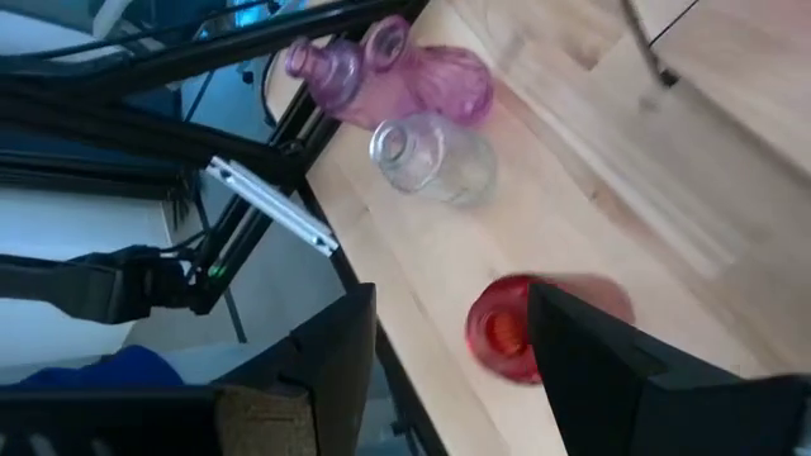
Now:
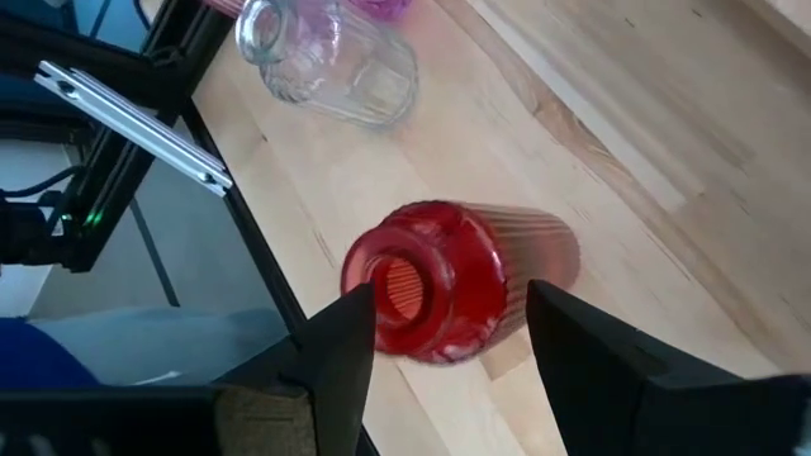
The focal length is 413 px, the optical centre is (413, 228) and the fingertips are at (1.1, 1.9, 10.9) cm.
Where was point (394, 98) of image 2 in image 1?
[478, 186]
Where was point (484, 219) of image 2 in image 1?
[559, 283]
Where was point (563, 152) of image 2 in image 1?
[616, 229]
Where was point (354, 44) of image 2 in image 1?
[452, 153]
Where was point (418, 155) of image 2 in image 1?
[496, 228]
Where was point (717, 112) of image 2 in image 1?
[740, 202]
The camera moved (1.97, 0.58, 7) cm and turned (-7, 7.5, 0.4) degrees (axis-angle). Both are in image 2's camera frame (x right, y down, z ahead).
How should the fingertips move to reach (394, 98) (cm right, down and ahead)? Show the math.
Same point in image 1: (478, 186)
Lens distortion: small
Corrected for the turn = (478, 186) rotated by (7, -7.5, -0.4) degrees = (424, 135)
Disparity in y = 135 - 98 = 37 px
Pixels from centre = 135 - 228 = -93 px
Depth = (focal length × move down - pixels from centre × move ahead) / disparity = (413 × 0.58 - (-93) × 7) / 37 = (239.54 - (-651)) / 37 = 890.54 / 37 = 24.1 cm
Right of the camera = (x - centre x) × depth / focal length = (394 - 413) × 24.1 / 413 = -1.1 cm
Down from the camera = (y - centre y) × depth / focal length = (98 - 228) × 24.1 / 413 = -7.6 cm
Offset = (right, down, depth) - fingertips = (-1.1, -7.6, 24.1) - (1.1, 1.9, 10.9) = (-2.2, -9.5, 13.2) cm
Between the fingers? no
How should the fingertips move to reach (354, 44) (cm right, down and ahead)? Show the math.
Same point in image 1: (452, 153)
Lens distortion: small
Corrected for the turn = (452, 153) rotated by (7, -7.5, -0.4) degrees = (397, 100)
Disparity in y = 100 - 44 = 56 px
Pixels from centre = 100 - 228 = -128 px
Depth = (focal length × move down - pixels from centre × move ahead) / disparity = (413 × 0.58 - (-128) × 7) / 56 = (239.54 - (-896)) / 56 = 1135.54 / 56 = 20.3 cm
Right of the camera = (x - centre x) × depth / focal length = (354 - 413) × 20.3 / 413 = -2.9 cm
Down from the camera = (y - centre y) × depth / focal length = (44 - 228) × 20.3 / 413 = -9.0 cm
Offset = (right, down, depth) - fingertips = (-2.9, -9.0, 20.3) - (1.1, 1.9, 10.9) = (-4.0, -10.9, 9.4) cm
Between the fingers? no
